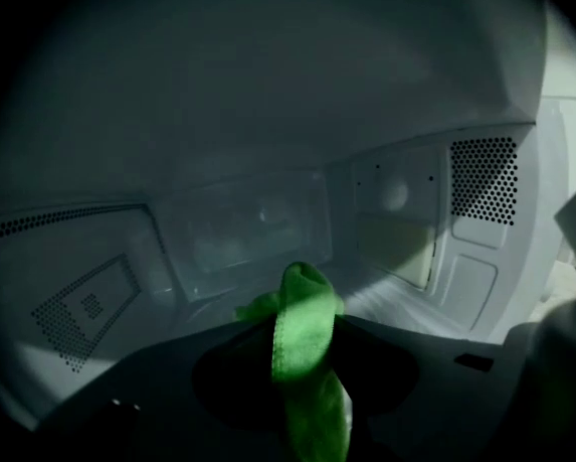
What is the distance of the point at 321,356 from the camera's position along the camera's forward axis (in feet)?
0.237

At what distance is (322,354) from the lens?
7.3cm

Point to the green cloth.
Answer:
[303,308]

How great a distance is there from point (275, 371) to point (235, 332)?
0.116 feet

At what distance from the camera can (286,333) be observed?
7.8cm

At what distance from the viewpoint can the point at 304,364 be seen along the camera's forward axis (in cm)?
6.9

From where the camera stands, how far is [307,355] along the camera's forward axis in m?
0.072

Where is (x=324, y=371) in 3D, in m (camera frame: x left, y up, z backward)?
(-0.020, -0.086, -0.070)

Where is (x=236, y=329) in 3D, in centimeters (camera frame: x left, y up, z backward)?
(2.8, -5.1, -7.0)

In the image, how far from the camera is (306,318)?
8.2 cm

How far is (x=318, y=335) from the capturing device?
7.8cm

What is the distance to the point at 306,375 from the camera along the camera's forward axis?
0.067m
